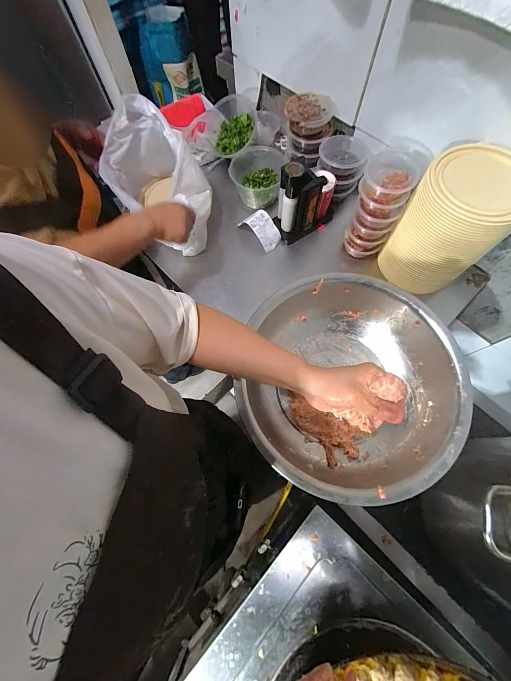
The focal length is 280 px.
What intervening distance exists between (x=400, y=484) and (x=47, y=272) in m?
0.492

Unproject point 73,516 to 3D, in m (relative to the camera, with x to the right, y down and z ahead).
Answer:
(-0.125, 0.121, 0.192)

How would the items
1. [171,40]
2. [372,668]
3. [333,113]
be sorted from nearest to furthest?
[372,668], [333,113], [171,40]

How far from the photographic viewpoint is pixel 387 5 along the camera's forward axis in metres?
0.456

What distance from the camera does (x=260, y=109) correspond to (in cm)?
77.4

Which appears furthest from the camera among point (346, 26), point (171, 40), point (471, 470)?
point (171, 40)

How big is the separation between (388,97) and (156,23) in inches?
58.92

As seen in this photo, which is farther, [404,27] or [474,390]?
[474,390]

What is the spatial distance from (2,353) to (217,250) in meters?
0.548

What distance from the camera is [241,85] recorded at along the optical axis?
0.766 metres

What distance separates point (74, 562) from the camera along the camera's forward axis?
19.1cm

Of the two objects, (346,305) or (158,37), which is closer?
(346,305)

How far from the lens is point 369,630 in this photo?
50.3 centimetres

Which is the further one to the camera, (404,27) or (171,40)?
(171,40)

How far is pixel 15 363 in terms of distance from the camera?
174 millimetres

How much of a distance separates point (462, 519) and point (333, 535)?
0.390 metres

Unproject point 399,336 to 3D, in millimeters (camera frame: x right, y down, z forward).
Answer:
(283, -9, 551)

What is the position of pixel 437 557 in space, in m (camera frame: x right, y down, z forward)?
(0.466, 0.555, 0.716)

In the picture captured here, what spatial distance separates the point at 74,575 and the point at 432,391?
0.545 m

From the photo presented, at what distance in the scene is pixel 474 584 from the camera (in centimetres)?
65.2

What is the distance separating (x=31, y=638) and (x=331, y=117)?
85.8cm

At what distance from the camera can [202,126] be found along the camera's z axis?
2.640 feet

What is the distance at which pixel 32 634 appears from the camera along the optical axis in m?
0.168
